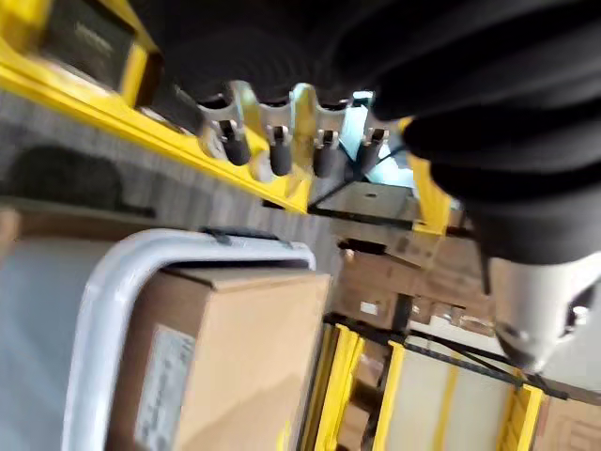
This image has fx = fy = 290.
In camera coordinates, the point at (280,47) has a depth of 7cm.
The distance from the camera to the point at (204,34) is 7cm.
In camera coordinates, the point at (447,101) has a depth of 6cm.
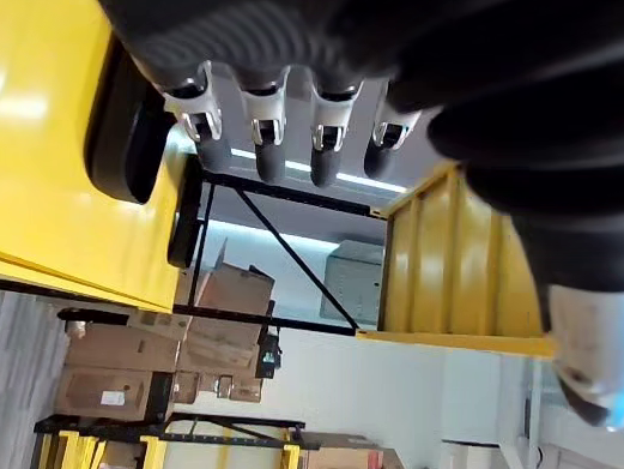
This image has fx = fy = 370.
In camera coordinates, the point at (576,328) has a depth of 10cm.
The distance from the camera to the point at (435,256) is 95cm.
In camera coordinates, the point at (264,134) has a depth of 16cm.
